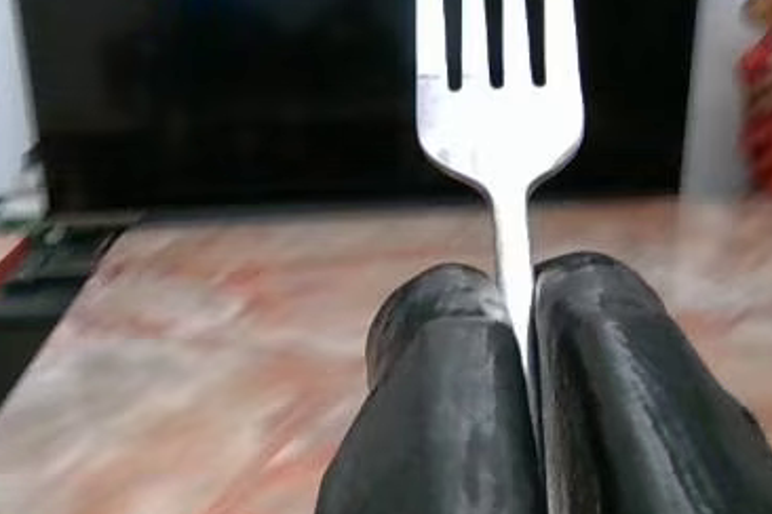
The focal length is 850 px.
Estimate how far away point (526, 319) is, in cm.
9.8
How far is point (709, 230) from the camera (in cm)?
88.5
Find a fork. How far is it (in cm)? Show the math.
Position in the image: (505, 137)
Opposite edges: (418, 120), (583, 120)
Apparent size = 583 - 418 = 165 px
Real size ≈ 2.3 cm
Distance = focal length · real size / apparent size = 850 · 2.3 / 165 = 11.8 cm
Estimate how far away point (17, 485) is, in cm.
42.9
